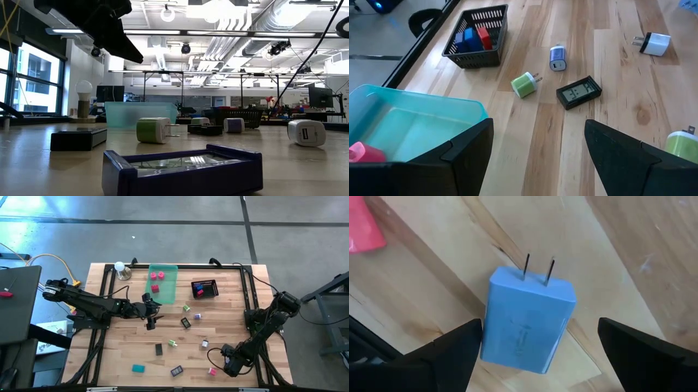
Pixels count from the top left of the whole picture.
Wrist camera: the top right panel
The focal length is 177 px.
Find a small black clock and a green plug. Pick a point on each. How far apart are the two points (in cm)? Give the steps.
Small black clock: at (578, 91), depth ≈ 28.0 cm
Green plug: at (524, 84), depth ≈ 29.0 cm
Difference in the image plane ≈ 8.6 cm
Depth difference = 29.0 - 28.0 = 1.0 cm
Total distance = √(difference in the image plane² + depth difference²) = √(8.6² + 1.0²) = 8.7 cm
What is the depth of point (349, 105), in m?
0.308
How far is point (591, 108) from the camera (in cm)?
27.3
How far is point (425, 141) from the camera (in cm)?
29.7
